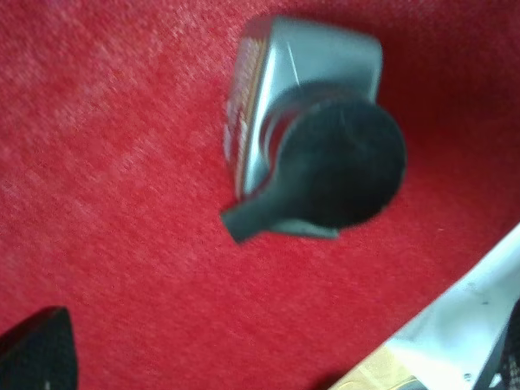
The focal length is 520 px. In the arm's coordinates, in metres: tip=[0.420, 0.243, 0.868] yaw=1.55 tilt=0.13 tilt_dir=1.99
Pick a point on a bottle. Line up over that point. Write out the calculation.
Bottle: pixel (316, 155)
Going straight down, the gripper lands at: (244, 173)
Offset right in the image ≈ 0.008 m
Offset up in the image ≈ 0.041 m
Image right, in the arm's axes = (cos(yaw), sin(yaw)) = (cos(1.55), sin(1.55)) = (0.021, 1.000)
Image up, in the arm's axes = (-sin(yaw), cos(yaw)) = (-1.000, 0.021)
Move = offset right · image right + offset up · image up = 0.008 · (0.021, 1.000) + 0.041 · (-1.000, 0.021) = (-0.041, 0.009) m
New position = tip + move = (0.420, 0.243) + (-0.041, 0.009) = (0.379, 0.252) m
Length of the move = √((-0.041)² + 0.009²) = 0.042 m
Lined up to begin with (within 0.02 m)? 0.042 ≥ 0.02, so no
